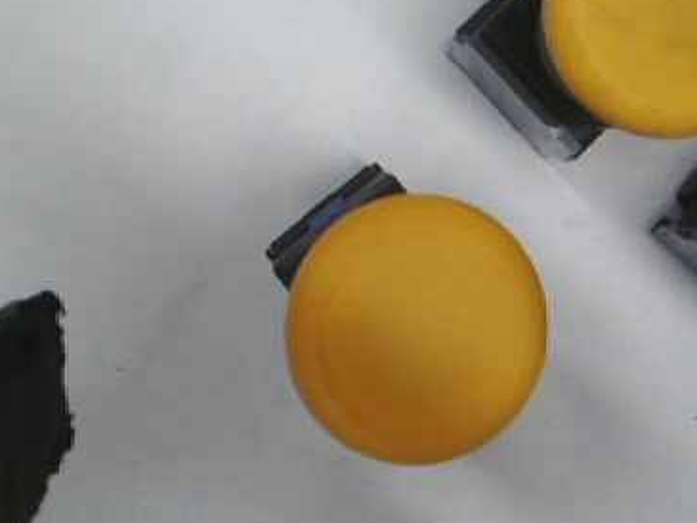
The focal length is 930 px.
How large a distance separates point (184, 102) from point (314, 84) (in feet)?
0.093

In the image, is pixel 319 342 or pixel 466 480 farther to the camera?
pixel 466 480

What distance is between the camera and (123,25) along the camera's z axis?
0.200 meters

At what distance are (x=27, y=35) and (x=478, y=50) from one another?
0.314ft

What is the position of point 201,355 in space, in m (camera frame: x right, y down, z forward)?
(-0.032, 0.020, 0.209)

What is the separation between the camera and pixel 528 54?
0.579 ft

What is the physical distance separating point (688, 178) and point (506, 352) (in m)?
0.100

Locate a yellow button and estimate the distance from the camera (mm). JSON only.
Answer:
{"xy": [417, 327], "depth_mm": 135}

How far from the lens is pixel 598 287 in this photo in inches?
8.42

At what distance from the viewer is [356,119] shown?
0.676ft

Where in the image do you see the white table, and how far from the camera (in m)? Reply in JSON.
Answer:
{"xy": [163, 71], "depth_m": 0.202}

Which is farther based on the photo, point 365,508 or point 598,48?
point 365,508

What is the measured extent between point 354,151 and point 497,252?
78 millimetres

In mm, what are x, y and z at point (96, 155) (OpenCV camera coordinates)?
(-54, -23, 203)

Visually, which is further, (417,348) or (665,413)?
(665,413)

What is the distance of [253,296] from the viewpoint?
0.683 feet

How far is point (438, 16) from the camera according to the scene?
0.205 meters

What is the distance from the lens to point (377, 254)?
0.134 meters

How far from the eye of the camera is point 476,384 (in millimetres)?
136
